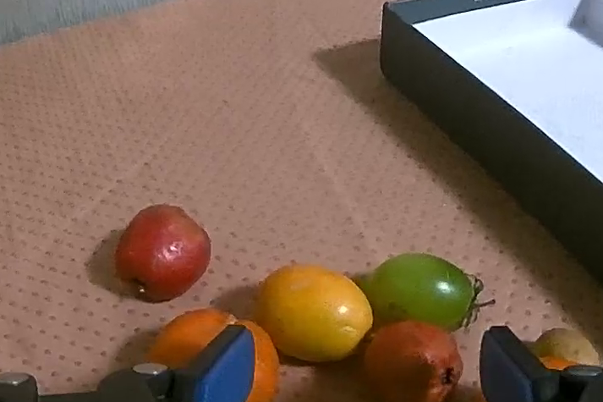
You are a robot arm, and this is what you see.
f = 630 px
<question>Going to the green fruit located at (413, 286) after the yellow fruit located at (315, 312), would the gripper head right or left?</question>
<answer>Right</answer>
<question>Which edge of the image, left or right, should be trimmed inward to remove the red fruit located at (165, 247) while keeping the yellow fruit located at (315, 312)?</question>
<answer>Left</answer>
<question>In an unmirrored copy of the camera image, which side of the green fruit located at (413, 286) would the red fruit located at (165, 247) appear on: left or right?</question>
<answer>Left</answer>
